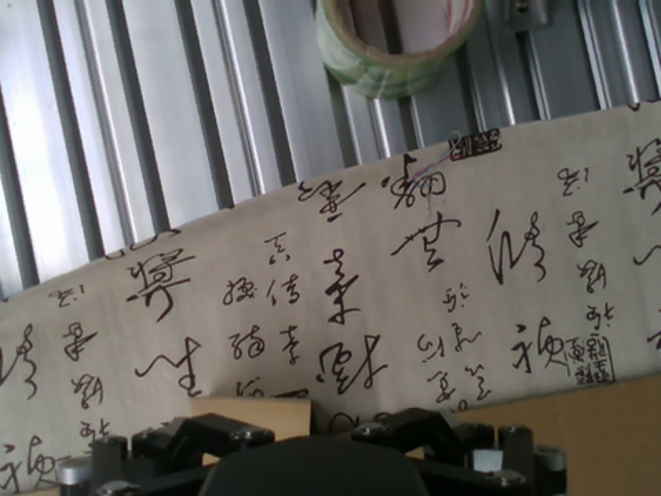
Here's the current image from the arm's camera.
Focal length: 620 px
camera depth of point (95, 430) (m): 0.363
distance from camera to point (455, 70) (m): 0.385
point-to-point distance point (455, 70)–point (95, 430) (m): 0.304
